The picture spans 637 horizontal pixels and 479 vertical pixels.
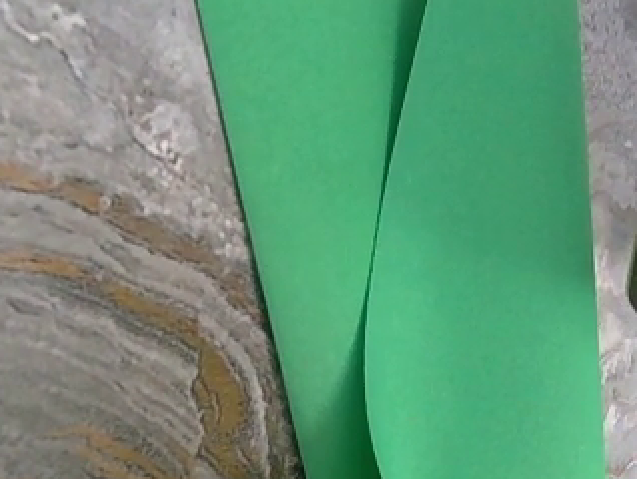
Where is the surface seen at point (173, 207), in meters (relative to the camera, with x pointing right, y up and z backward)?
(-0.014, 0.003, -0.081)

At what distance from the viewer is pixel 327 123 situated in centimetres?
9.4

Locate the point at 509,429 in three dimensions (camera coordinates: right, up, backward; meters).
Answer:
(0.027, -0.027, -0.109)

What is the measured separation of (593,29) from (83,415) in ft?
0.418

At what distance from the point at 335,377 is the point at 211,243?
0.073 feet

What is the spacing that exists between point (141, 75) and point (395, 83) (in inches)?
1.41

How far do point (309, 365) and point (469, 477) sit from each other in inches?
1.22

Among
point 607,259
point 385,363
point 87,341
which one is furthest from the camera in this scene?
point 607,259

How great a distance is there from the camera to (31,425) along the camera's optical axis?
0.068 meters

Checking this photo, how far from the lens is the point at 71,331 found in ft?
0.236

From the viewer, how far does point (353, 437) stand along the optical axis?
93mm

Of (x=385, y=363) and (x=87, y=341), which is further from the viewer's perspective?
(x=385, y=363)

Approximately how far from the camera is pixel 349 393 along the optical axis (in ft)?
0.307

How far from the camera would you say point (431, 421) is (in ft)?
0.329

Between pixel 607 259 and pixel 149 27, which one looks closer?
pixel 149 27

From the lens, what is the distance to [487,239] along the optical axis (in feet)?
0.357

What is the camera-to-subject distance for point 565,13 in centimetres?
12.7

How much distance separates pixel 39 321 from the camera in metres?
0.070

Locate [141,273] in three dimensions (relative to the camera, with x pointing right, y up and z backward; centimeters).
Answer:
(-1.7, -0.3, -7.8)

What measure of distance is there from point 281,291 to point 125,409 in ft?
0.073

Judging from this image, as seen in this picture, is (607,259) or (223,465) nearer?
(223,465)

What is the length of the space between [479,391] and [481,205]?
2.6cm

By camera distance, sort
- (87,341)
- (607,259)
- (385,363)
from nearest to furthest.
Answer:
(87,341) < (385,363) < (607,259)
